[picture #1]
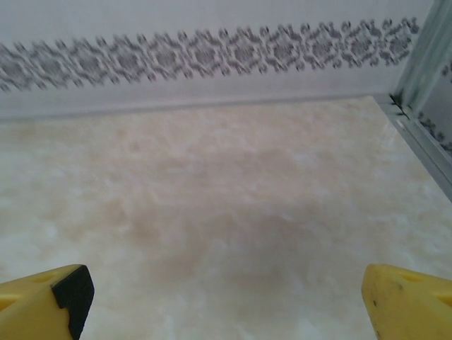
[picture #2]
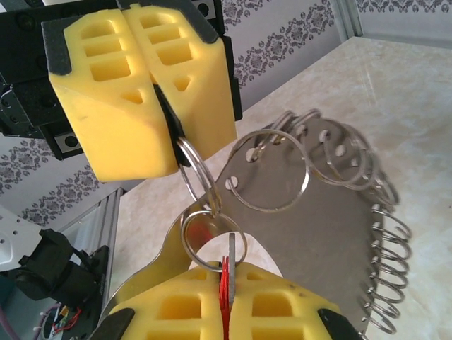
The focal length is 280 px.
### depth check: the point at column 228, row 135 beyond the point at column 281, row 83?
No.

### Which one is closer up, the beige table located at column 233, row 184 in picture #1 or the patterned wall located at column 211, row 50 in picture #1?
The beige table.

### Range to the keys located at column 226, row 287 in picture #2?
2.9 inches.

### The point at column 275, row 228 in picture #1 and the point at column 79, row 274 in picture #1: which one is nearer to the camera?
The point at column 79, row 274 in picture #1.

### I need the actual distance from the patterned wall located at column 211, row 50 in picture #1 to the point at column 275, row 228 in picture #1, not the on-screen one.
11.2 inches.

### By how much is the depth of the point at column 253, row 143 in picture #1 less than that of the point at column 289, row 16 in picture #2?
10.8 inches.

